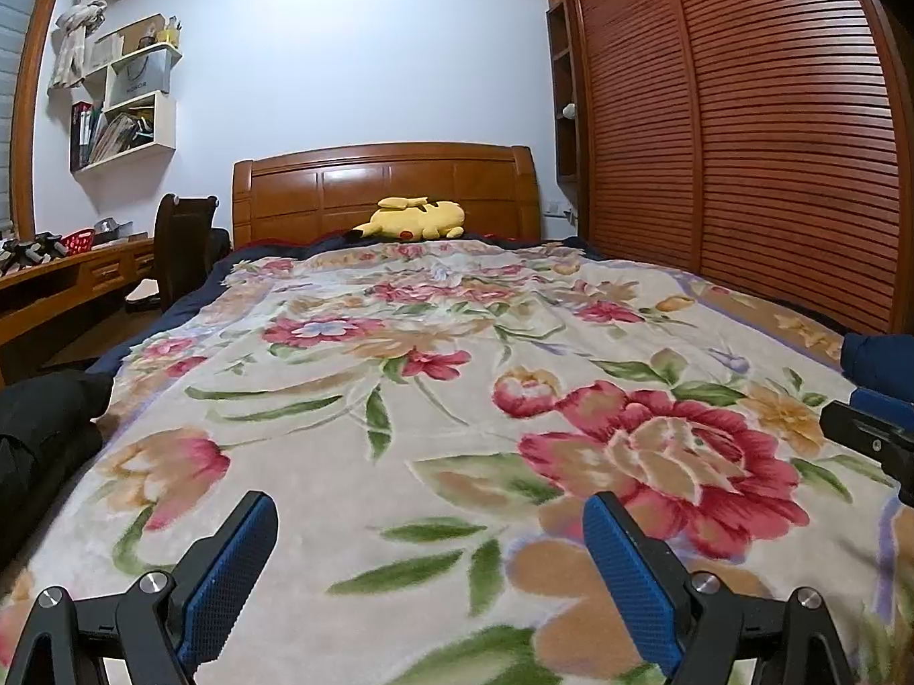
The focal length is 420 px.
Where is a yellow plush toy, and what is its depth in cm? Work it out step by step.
Location: (413, 218)
Edges: (369, 219), (465, 219)
Apparent size = 465 - 369 = 96 px
Actual size ≈ 38.2 cm
Depth = focal length · actual size / apparent size = 420 · 38.2 / 96 = 167.1 cm
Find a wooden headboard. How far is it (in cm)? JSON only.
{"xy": [386, 185], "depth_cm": 167.5}
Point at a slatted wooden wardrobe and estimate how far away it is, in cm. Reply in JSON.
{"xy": [742, 138], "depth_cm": 67.0}
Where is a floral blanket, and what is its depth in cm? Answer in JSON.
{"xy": [440, 373], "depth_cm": 49.1}
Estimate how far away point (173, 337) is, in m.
0.721
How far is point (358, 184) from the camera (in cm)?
165.9
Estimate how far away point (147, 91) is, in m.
1.187
